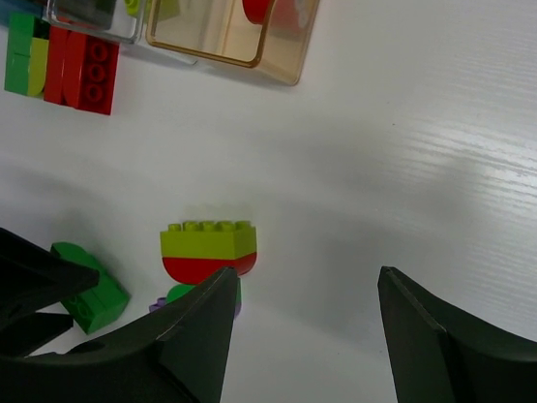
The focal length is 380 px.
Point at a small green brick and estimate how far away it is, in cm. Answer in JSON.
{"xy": [208, 239], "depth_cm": 26.5}
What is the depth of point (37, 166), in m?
0.359
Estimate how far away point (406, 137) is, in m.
0.243
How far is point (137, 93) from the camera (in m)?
0.311
